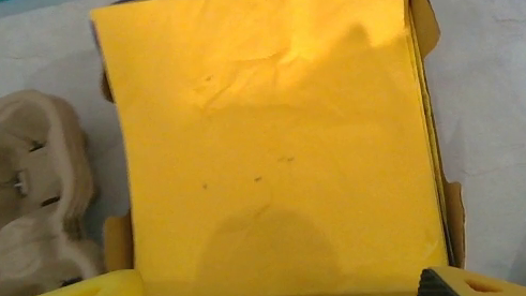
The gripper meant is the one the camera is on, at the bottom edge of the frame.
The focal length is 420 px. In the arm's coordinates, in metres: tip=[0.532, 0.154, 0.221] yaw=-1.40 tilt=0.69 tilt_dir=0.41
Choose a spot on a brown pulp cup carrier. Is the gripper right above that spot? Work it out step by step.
Brown pulp cup carrier: at (17, 188)
Going straight down, the gripper lands at: (334, 248)
Offset right in the picture ~ -0.243 m
Offset up in the picture ~ 0.042 m
Picture right, in the arm's axes = (cos(yaw), sin(yaw)) = (cos(-1.40), sin(-1.40)) = (0.170, -0.985)
Picture up, in the arm's axes = (-sin(yaw), cos(yaw)) = (0.985, 0.170)
Move = offset right * picture right + offset up * picture up = -0.243 * (0.170, -0.985) + 0.042 * (0.985, 0.170) = (0.000, 0.246) m
Target = tip + move = (0.532, 0.154) + (0.000, 0.246) = (0.532, 0.400) m
Distance to move = sqrt(0.000**2 + 0.246**2) = 0.246 m
Lined up (within 0.02 m)? 0.246 >= 0.02, so no
